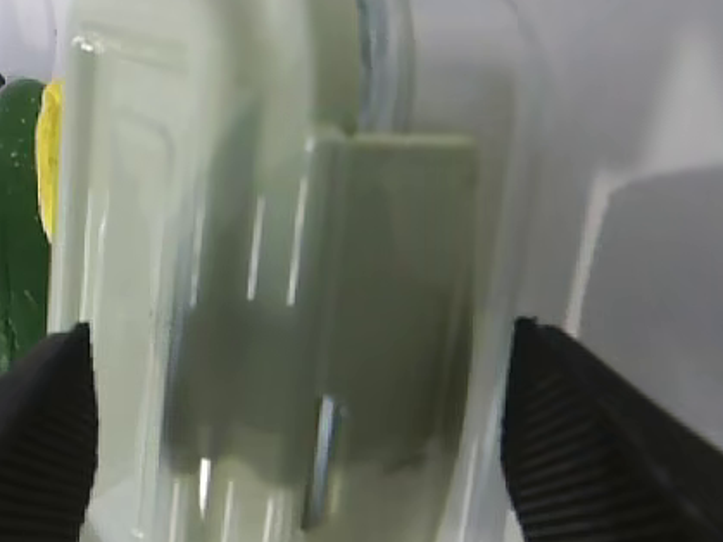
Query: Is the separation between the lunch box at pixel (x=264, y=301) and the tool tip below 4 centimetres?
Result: Yep.
